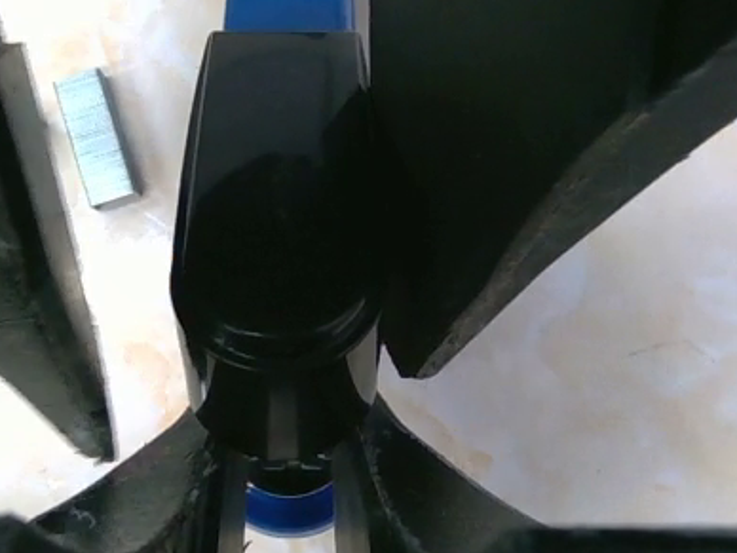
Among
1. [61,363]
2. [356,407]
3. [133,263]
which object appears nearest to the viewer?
[61,363]

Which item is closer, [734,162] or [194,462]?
[194,462]

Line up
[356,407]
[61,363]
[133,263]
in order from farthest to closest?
1. [133,263]
2. [356,407]
3. [61,363]

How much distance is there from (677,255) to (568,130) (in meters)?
0.155

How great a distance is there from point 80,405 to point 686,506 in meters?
0.174

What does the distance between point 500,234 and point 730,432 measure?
0.155 metres

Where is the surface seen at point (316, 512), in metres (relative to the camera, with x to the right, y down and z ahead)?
(-0.009, 0.040, 0.127)

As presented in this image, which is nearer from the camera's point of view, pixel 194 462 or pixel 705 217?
pixel 194 462

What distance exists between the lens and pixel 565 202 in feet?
0.258

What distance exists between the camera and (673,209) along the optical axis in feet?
0.693

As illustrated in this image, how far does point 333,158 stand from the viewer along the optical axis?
0.100 metres

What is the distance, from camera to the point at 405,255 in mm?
113

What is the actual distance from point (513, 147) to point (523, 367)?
0.436ft

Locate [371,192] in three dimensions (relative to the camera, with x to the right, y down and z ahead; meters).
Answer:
(0.000, -0.011, 0.098)

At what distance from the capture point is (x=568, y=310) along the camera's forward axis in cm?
20.7

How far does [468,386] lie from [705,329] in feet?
0.222

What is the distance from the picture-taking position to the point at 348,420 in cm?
10.2

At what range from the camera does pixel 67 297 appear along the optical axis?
0.070 m

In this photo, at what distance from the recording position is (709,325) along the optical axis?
210 mm

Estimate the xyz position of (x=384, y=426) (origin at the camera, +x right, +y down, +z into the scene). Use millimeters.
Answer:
(2, 22, 110)

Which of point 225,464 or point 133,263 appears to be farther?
point 133,263

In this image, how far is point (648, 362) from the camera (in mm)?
208

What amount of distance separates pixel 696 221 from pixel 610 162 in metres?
0.155
